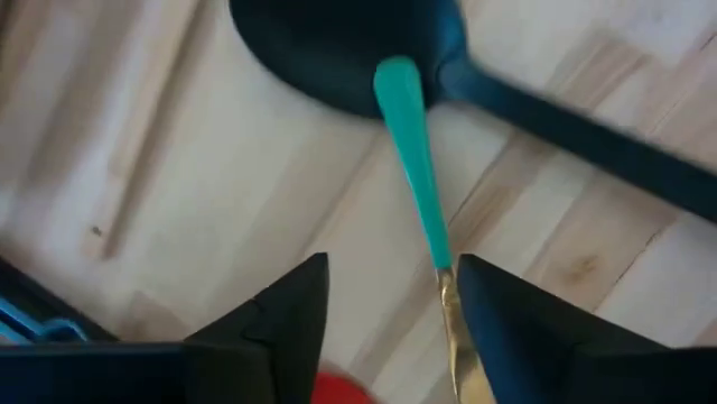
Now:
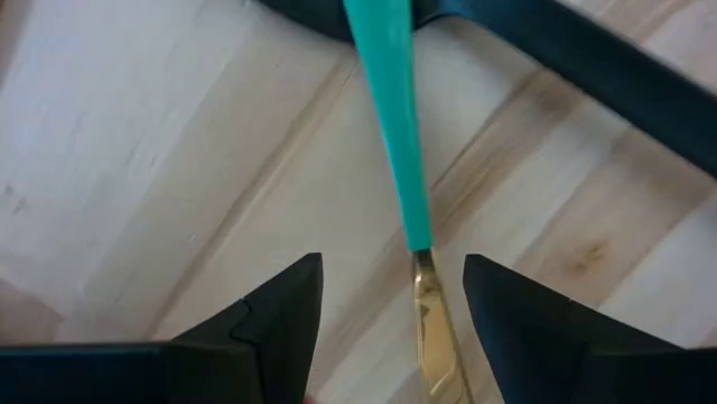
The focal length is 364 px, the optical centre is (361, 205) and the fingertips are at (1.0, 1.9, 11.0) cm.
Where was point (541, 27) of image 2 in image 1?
[514, 104]
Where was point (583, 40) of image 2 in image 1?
[544, 111]
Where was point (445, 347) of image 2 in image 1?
[468, 347]
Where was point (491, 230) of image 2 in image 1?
[499, 250]
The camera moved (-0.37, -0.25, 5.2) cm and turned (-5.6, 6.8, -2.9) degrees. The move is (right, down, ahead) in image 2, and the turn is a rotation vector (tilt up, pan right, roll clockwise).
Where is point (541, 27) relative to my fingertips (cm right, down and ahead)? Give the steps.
Match in image 1: (514, 104)
Lens distortion: small
Without the rotation = (514, 104) rotated by (5.6, -6.8, 2.9) degrees = (475, 77)
Parallax in x = 475 − 541 = -66 px
Pixels from centre = 475 − 361 = 114 px
Depth = (focal length × move right − pixels from centre × move ahead) ÷ parallax = (364 × (-0.37) − 114 × 5.2) ÷ (-66) = (-134.68 − 592.8) ÷ (-66) = -727.48 ÷ (-66) = 11.0 cm
Right of the camera = (x − centre x) × depth ÷ focal length = (541 − 361) × 11.0 ÷ 364 = 5.4 cm
Down from the camera = (y − centre y) × depth ÷ focal length = (27 − 205) × 11.0 ÷ 364 = -5.4 cm
From the fingertips = (right, down, depth) − fingertips = (5.4, -5.4, 11.0) − (1.0, 1.9, 11.0) = (4.4, -7.3, 0.0) cm
Between the fingers? no
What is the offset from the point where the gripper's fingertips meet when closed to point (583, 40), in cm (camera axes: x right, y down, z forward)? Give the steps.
Match in image 1: (544, 111)
Lens distortion: small
Without the rotation = (544, 111) rotated by (5.6, -6.8, 2.9) degrees = (502, 86)
Parallax in x = 502 − 583 = -81 px
Pixels from centre = 502 − 361 = 141 px
Depth = (focal length × move right − pixels from centre × move ahead) ÷ parallax = (364 × (-0.37) − 141 × 5.2) ÷ (-81) = (-134.68 − 733.2) ÷ (-81) = -867.88 ÷ (-81) = 10.7 cm
Right of the camera = (x − centre x) × depth ÷ focal length = (583 − 361) × 10.7 ÷ 364 = 6.5 cm
Down from the camera = (y − centre y) × depth ÷ focal length = (40 − 205) × 10.7 ÷ 364 = -4.9 cm
From the fingertips = (right, down, depth) − fingertips = (6.5, -4.9, 10.7) − (1.0, 1.9, 11.0) = (5.5, -6.8, -0.3) cm
Between the fingers? no
